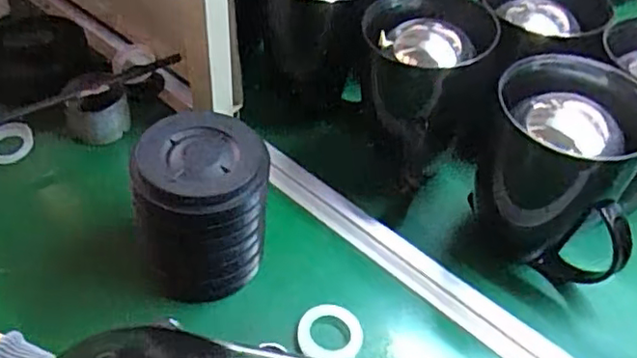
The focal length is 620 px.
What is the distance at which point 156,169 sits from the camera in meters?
0.518

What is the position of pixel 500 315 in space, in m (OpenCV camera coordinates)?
(0.171, 0.129, 0.612)

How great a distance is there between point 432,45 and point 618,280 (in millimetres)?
287

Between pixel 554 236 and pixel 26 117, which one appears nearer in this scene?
pixel 554 236

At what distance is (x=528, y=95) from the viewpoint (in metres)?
0.589

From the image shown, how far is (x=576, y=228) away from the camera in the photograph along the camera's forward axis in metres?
0.601

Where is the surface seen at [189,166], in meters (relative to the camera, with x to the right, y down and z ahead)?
(-0.112, -0.011, 0.530)

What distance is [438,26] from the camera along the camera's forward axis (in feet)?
2.084

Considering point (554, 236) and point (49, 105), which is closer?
point (554, 236)

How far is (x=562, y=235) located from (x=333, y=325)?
0.761ft

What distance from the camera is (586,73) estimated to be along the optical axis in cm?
59.2

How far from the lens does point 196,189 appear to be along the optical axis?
1.677ft

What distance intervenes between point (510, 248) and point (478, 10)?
25.2 centimetres

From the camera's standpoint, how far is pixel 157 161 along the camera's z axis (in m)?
0.529

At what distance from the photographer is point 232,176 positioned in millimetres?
526

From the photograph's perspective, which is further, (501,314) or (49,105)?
(49,105)

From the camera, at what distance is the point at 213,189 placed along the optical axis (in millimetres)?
513

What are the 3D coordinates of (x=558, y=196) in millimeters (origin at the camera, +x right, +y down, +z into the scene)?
(216, 15, 586)

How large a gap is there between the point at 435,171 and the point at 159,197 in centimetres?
34.4

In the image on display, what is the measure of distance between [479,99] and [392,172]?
0.466ft

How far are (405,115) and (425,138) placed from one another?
1.45 inches
